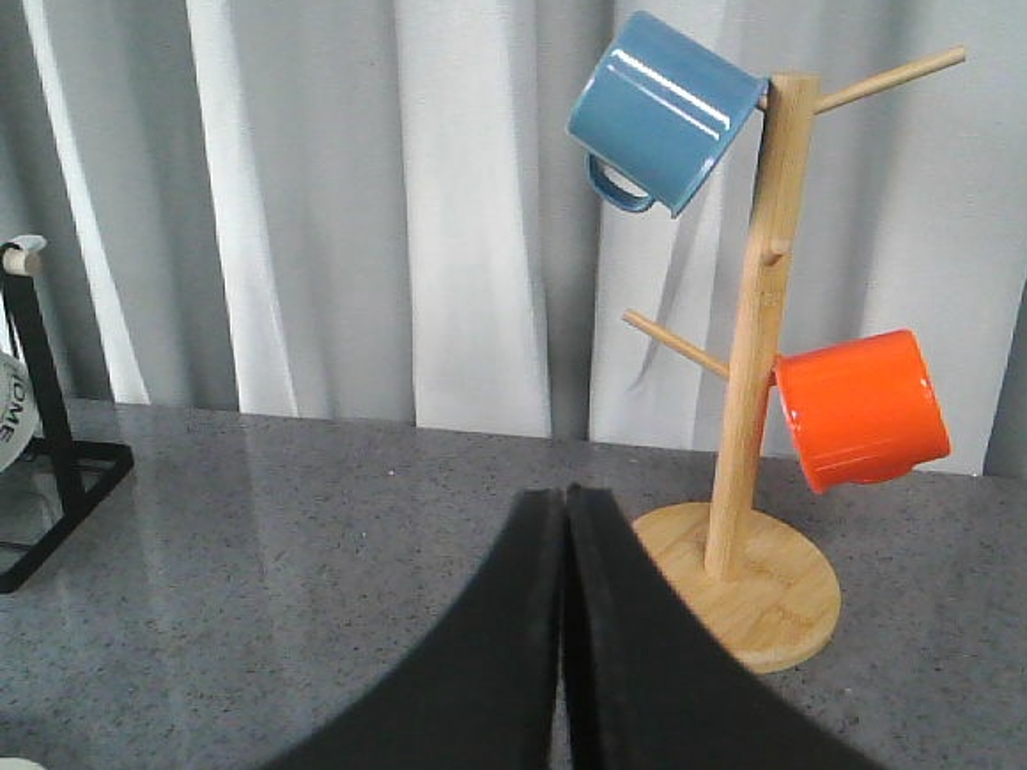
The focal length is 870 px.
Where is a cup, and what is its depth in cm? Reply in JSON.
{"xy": [663, 105], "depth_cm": 37.4}
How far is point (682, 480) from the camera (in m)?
0.601
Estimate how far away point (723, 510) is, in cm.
47.8
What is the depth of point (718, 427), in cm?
62.5
